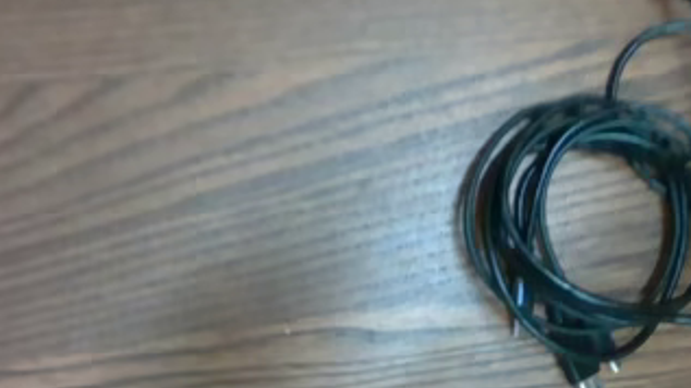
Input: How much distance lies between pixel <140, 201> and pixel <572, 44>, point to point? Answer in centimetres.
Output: Just about 22.0 cm.
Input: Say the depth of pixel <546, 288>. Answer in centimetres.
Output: I'd say 31.2 cm.
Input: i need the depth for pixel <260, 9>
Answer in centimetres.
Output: 35.0 cm from the camera.
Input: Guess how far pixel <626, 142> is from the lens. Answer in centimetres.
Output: I'd estimate 32.8 cm.
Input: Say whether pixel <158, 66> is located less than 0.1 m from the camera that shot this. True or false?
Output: false
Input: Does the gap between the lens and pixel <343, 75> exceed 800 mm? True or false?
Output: false
